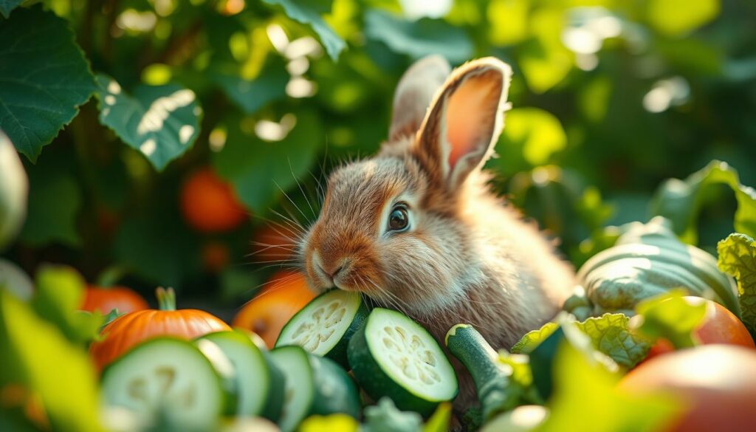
Question: The orange pumpkin at x=153, y=328 and the orange fruit at x=275, y=306: which is further from the camera?
Answer: orange fruit

Question: For the leafy green at x=268, y=160, is its width over 20 centimeters? Return a boolean.
Answer: false

Question: How much is the width of the cucumber slice at x=401, y=362, in cm? Digits only.
Answer: 5.8

Question: Which is further off, the leafy green at x=268, y=160 or the cucumber slice at x=401, y=362?
Answer: leafy green

